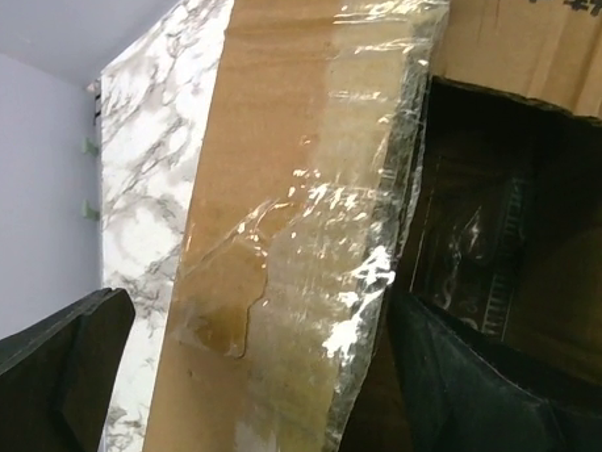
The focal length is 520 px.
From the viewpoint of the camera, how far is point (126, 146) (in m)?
0.655

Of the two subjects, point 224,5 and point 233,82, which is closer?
point 233,82

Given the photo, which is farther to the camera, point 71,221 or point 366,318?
point 71,221

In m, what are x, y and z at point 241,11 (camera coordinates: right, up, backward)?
(-0.019, 0.067, -0.161)

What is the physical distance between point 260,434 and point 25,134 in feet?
2.249

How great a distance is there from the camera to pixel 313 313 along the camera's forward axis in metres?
0.123

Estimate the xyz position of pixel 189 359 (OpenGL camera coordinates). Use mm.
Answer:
(-32, -38, -146)

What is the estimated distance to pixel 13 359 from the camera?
88 millimetres

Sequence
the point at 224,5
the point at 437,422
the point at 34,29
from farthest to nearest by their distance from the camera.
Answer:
1. the point at 34,29
2. the point at 224,5
3. the point at 437,422

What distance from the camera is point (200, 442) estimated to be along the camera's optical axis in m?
0.139

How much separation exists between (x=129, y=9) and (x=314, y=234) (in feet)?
2.115

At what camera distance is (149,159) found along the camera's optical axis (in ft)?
2.025

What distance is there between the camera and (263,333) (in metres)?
0.131

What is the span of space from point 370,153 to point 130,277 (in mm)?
525

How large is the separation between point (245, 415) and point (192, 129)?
48.4cm

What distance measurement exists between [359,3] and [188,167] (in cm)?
45.4

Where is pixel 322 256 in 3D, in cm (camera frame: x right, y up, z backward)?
(0.5, -0.7, -12.4)

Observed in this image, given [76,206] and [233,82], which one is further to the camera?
[76,206]

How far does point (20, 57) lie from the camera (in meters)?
0.706

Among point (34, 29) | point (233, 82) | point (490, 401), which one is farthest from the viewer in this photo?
point (34, 29)

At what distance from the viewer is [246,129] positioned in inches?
5.86

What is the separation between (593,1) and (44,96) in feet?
2.444

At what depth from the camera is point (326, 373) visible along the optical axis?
0.117 metres
